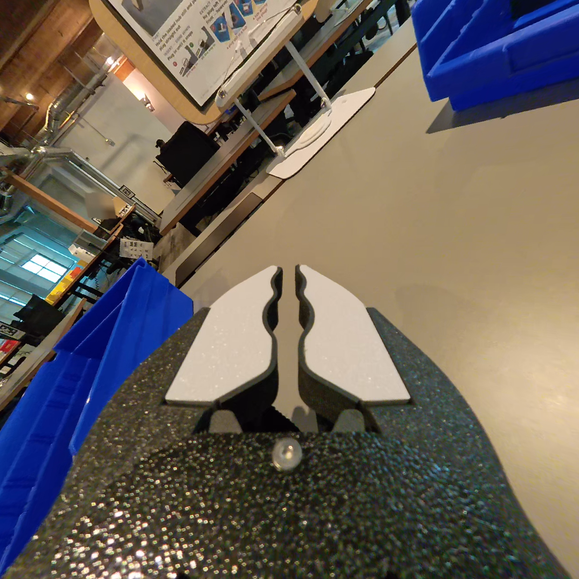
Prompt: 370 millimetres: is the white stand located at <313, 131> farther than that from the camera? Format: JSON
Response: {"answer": true}

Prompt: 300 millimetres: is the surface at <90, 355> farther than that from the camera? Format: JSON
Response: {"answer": true}

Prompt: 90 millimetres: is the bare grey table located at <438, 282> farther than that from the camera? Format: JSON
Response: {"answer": true}

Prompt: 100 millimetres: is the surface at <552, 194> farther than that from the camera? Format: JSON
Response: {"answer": true}

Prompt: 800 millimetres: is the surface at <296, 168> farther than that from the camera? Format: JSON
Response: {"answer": false}

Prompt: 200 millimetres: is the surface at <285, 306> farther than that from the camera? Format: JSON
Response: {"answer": true}

